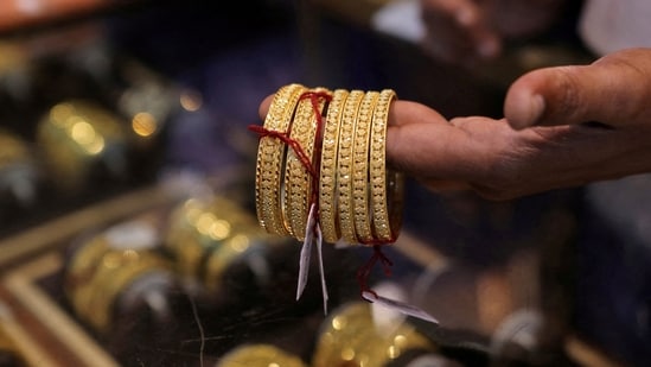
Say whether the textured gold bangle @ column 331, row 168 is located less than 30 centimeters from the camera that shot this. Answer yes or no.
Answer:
no
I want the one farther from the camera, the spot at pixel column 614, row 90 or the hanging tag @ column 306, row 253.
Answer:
hanging tag @ column 306, row 253
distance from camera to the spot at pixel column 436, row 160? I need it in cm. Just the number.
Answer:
50.8
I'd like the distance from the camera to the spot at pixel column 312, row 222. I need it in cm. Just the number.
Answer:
52.4
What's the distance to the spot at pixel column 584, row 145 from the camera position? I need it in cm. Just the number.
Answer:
48.8
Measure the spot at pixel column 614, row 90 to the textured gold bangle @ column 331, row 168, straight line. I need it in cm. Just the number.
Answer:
12.1
